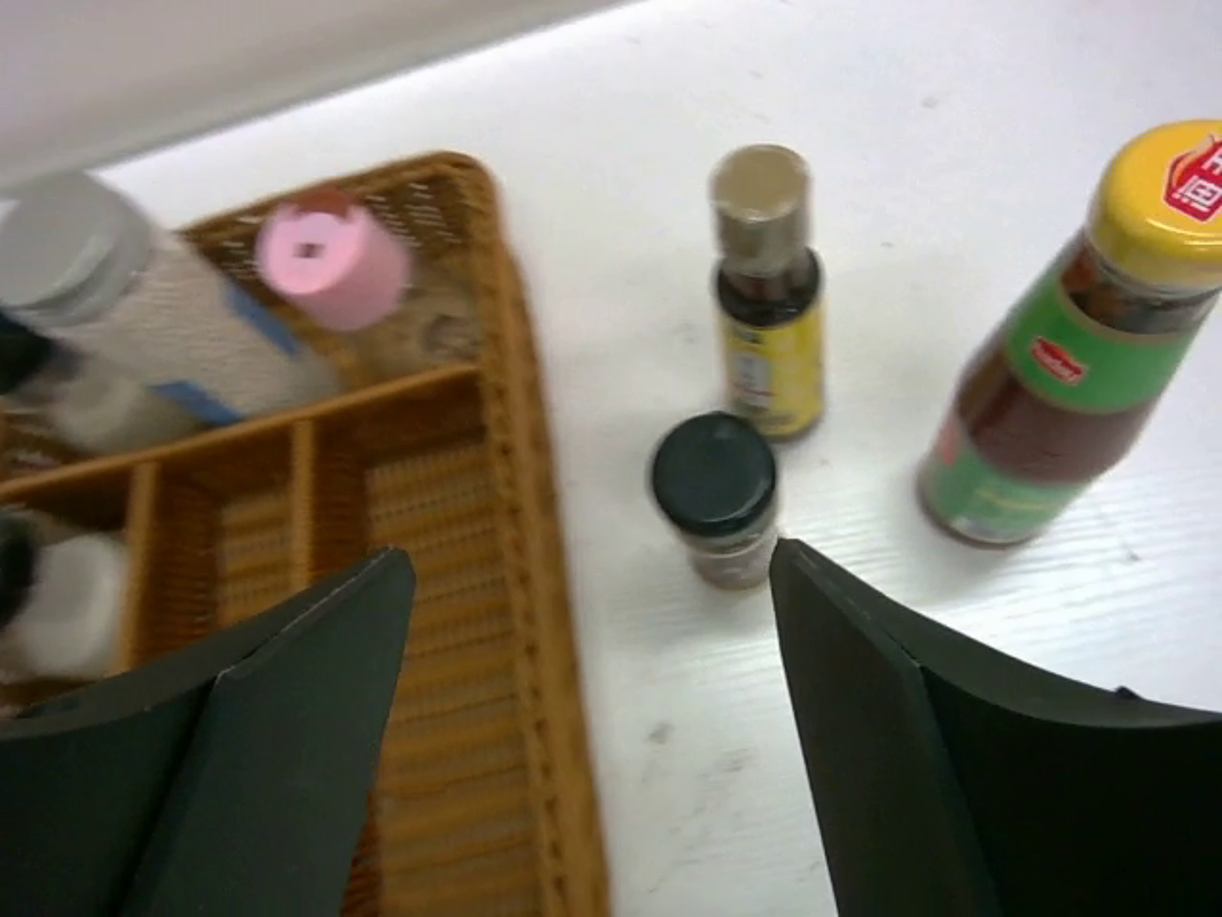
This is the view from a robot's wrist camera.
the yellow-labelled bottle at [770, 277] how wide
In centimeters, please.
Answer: 3cm
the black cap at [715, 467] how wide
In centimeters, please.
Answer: 4cm
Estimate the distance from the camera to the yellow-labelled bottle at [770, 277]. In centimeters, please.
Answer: 23cm
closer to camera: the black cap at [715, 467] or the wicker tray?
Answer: the black cap
